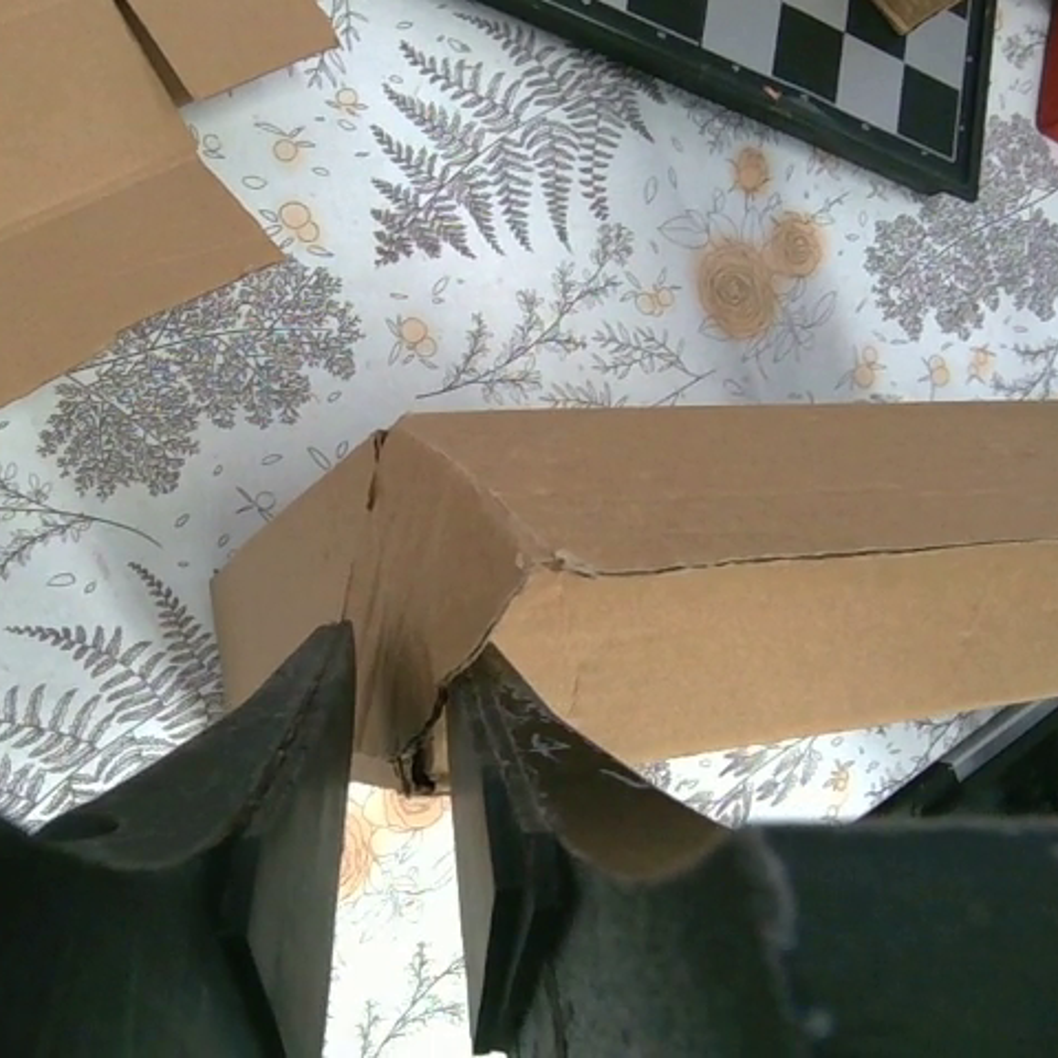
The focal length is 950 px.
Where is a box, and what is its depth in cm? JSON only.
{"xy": [657, 607], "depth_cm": 18.9}
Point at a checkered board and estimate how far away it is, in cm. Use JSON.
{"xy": [807, 65], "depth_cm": 40.6}
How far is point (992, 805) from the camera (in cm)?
43.3
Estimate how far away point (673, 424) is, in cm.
17.5
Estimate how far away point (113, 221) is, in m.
0.295
